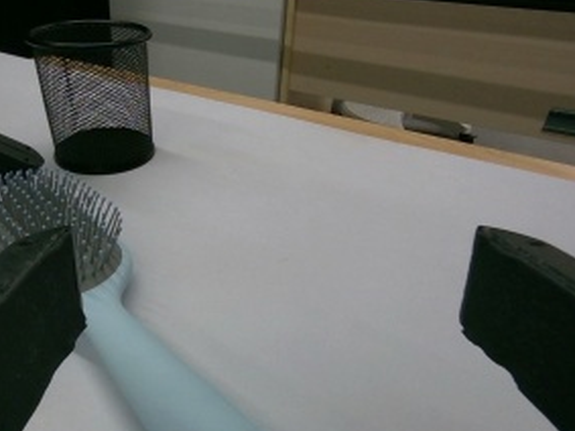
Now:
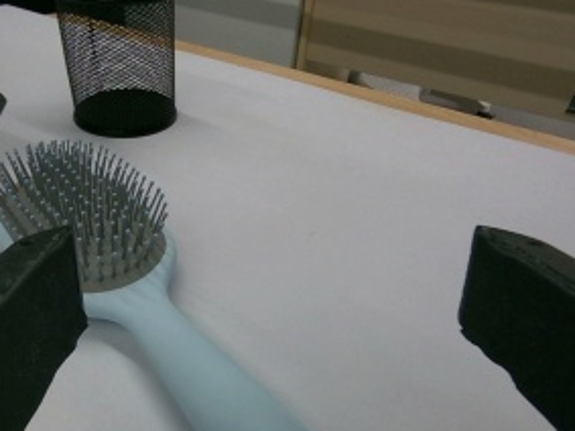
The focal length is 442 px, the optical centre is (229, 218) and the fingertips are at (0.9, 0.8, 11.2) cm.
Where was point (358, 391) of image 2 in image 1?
[337, 407]
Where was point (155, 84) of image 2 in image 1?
[131, 122]
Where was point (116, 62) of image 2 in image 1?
[93, 103]
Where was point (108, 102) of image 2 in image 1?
[87, 141]
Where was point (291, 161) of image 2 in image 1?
[267, 190]
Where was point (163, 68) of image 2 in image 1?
[139, 106]
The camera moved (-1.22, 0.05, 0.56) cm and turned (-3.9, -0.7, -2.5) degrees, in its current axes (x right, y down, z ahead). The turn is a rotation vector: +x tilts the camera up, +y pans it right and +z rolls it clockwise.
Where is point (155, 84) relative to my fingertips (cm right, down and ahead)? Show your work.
In image 1: (131, 122)
Lens distortion: small
Without the rotation = (131, 122) rotated by (3.9, 0.7, 2.5) degrees = (140, 86)
Parallax in x = 140 - 155 = -15 px
Pixels from centre = 140 - 229 = -89 px
Depth = (focal length · move right - pixels from centre · move ahead) / parallax = (442 · (-1.22) - (-89) · 0.56) / (-15) = (-539.24 - (-49.84)) / (-15) = -489.4 / (-15) = 32.6 cm
Right of the camera = (x - centre x) · depth / focal length = (155 - 229) · 32.6 / 442 = -5.5 cm
Down from the camera = (y - centre y) · depth / focal length = (84 - 218) · 32.6 / 442 = -9.9 cm
From the fingertips = (right, down, depth) - fingertips = (-5.5, -9.9, 32.6) - (0.9, 0.8, 11.2) = (-6.4, -10.7, 21.4) cm
Between the fingers? no
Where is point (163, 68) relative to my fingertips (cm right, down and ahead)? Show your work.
In image 1: (139, 106)
Lens distortion: small, but there's too little parallax to triangulate reliably
Depth ≈ 32.5 cm
Right of the camera = (x - centre x) · depth / focal length = (163 - 229) · 32.5 / 442 = -4.9 cm
Down from the camera = (y - centre y) · depth / focal length = (68 - 218) · 32.5 / 442 = -11.0 cm
From the fingertips = (right, down, depth) - fingertips = (-4.9, -11.0, 32.5) - (0.9, 0.8, 11.2) = (-5.8, -11.8, 21.3) cm
Between the fingers? no
